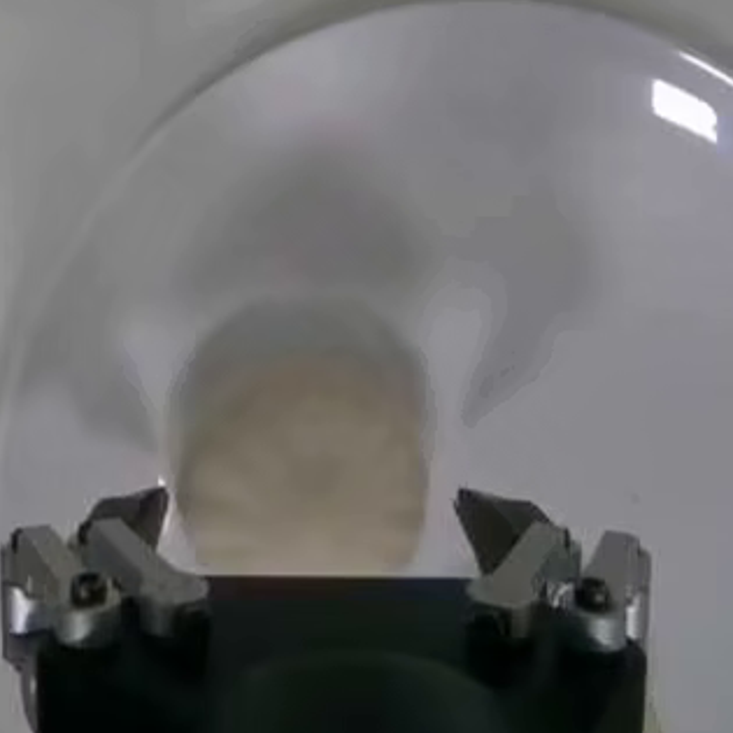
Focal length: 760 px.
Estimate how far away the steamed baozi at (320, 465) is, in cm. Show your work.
Actual span ≈ 8.2 cm
Edge pixels: (180, 465), (424, 465)
Span in pixels = 424 − 180 = 244 px
Distance from the camera = focal length × actual span / span in pixels = 760 × 8.2 / 244 = 25.5 cm
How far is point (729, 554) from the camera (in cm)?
26.8
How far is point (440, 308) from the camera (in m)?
0.258
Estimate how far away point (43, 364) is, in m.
0.232
